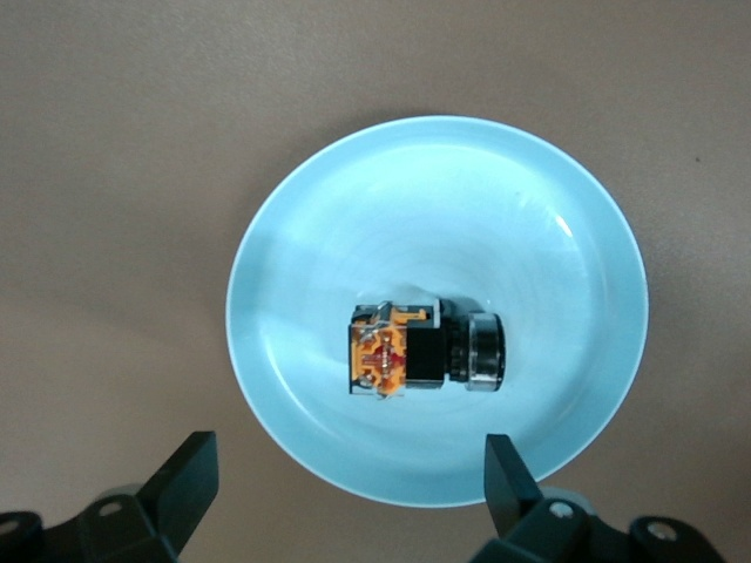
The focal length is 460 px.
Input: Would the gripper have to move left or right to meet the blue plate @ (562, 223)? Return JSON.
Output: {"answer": "right"}
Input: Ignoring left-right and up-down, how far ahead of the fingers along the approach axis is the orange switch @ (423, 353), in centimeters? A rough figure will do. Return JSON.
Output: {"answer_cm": 3}
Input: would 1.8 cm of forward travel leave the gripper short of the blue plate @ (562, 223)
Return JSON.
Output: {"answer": true}
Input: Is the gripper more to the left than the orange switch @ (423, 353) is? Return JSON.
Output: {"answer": true}
